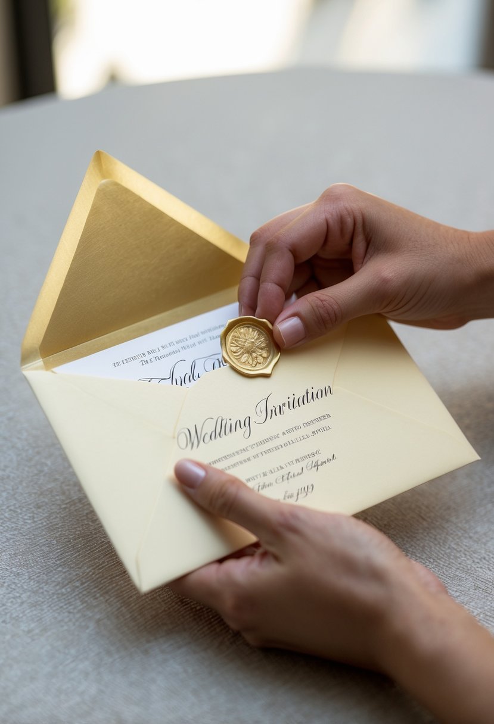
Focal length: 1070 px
The gold wax seal at (249,346) is roughly 2.8 centimetres across.
The true width of the cream envelope at (224,416) is 19.7 centimetres.
The distance from the gold wax seal at (249,346) to the cream envelope at (224,416) is 4.2 centimetres.
